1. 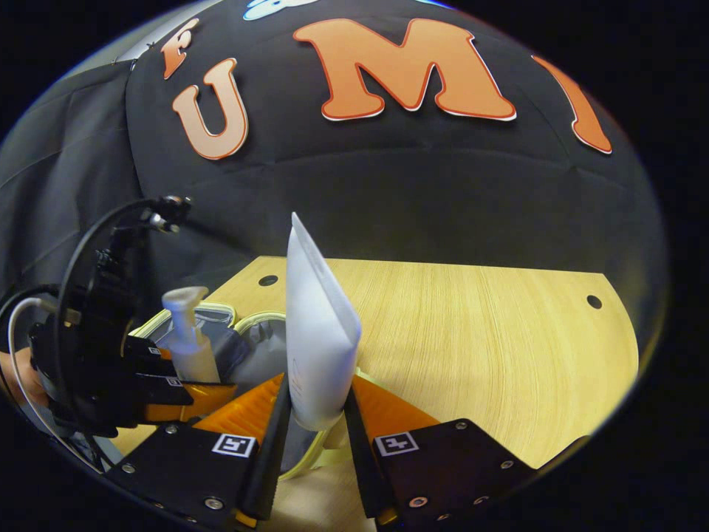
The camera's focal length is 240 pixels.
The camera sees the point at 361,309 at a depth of 46.7cm.
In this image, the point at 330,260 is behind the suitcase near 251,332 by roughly 32.2cm.
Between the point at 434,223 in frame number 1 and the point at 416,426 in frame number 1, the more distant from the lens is the point at 434,223 in frame number 1.
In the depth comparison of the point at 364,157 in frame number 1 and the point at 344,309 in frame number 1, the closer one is the point at 344,309 in frame number 1.
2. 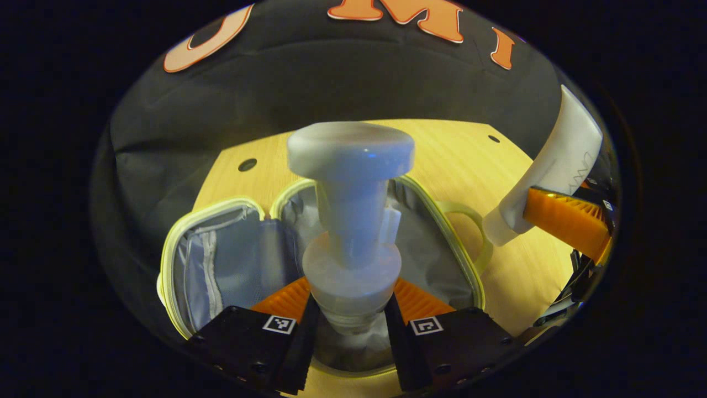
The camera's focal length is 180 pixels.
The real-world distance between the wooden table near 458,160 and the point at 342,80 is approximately 35.6cm.
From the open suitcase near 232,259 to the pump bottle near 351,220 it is 23.4cm.
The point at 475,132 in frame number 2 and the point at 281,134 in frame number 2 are 65.7cm apart.
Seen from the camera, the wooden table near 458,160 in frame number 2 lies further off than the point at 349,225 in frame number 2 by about 31.0cm.
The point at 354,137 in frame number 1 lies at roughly 41.0cm from the camera.
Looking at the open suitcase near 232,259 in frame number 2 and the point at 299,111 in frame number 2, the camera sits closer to the open suitcase near 232,259 in frame number 2.
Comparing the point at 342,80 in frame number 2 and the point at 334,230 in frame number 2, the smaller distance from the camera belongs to the point at 334,230 in frame number 2.
